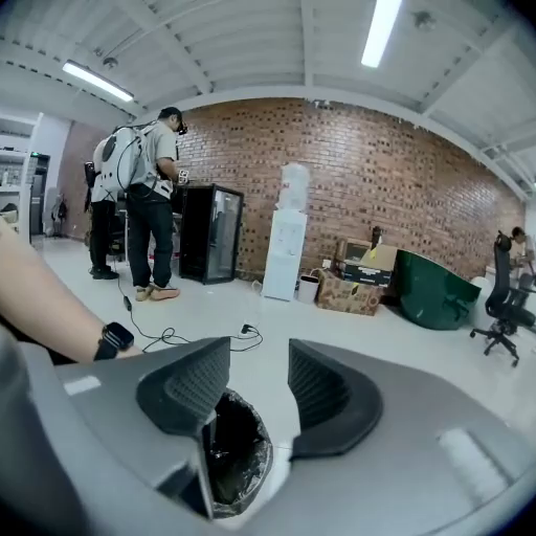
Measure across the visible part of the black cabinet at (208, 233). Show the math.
True size ≈ 66.9 cm
Edges: (182, 232), (238, 236)
Apparent size = √((238 − 182)² + (236 − 232)²) = 56 px
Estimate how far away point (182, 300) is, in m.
1.247
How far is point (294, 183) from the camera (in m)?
1.373
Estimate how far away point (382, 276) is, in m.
1.299
